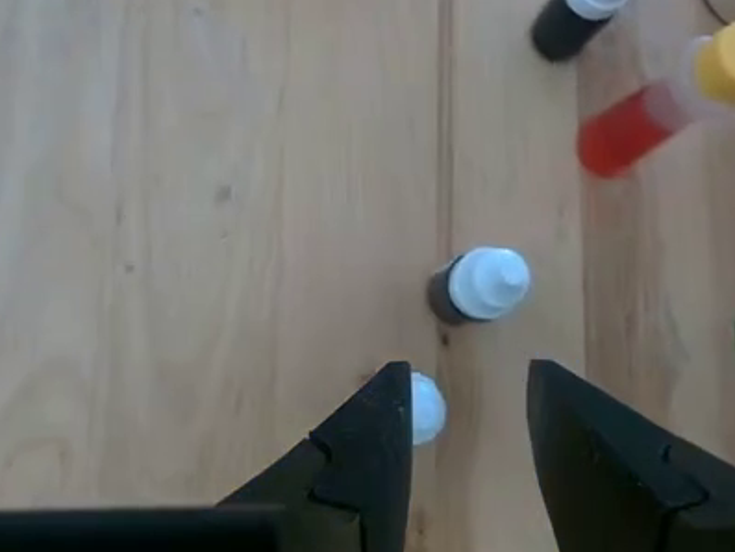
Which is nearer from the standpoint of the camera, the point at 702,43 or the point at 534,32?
the point at 702,43

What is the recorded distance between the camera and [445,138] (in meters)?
0.182

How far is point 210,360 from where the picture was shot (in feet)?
0.544

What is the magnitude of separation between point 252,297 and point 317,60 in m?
0.073

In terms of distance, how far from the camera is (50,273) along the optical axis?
0.164 metres

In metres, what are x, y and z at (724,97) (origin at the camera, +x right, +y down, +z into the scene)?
(0.082, -0.041, 0.130)

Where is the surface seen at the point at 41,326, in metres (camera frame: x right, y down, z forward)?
(-0.085, 0.013, 0.162)

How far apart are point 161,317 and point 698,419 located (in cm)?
16.4

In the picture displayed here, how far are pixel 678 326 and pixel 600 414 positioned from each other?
0.125m

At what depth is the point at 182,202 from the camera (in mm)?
170

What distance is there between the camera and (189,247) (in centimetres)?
16.9

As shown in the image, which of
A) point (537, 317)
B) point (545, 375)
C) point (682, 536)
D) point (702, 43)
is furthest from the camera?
point (537, 317)

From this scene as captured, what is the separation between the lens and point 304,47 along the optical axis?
180mm

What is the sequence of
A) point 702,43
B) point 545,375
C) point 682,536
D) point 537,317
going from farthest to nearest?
point 537,317, point 702,43, point 545,375, point 682,536

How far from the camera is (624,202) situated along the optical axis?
7.38 inches

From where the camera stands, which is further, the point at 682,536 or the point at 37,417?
the point at 37,417

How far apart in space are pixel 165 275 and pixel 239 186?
0.032 m

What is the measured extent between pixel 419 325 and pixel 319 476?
111 mm

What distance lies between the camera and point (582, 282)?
182 millimetres

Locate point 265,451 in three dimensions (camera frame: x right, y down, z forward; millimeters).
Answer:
(-27, 47, 165)

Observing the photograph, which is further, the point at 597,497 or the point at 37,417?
the point at 37,417

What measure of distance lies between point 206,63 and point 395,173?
6.3cm

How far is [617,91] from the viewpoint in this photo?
19.2 centimetres
